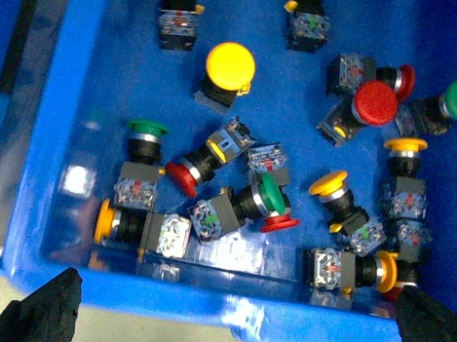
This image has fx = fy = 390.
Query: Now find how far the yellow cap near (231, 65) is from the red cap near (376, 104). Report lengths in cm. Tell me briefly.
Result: That's roughly 12.3 cm.
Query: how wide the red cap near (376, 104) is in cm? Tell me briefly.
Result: Something like 3.9 cm.
